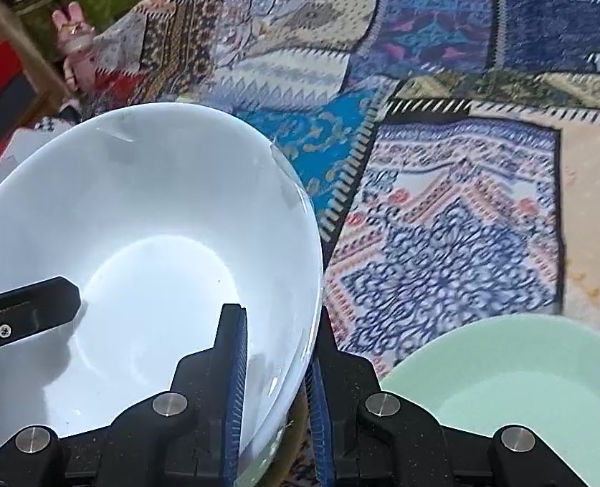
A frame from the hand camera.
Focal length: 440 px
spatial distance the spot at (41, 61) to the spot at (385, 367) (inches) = 67.9
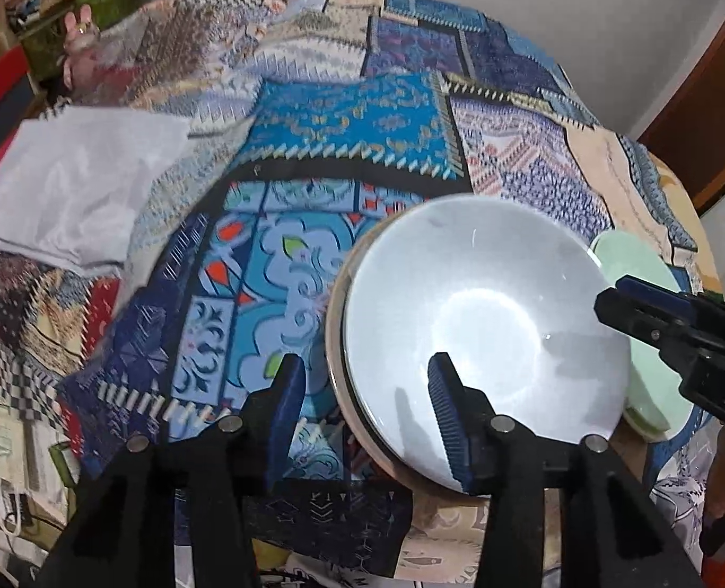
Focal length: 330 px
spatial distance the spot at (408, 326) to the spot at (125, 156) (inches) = 18.1
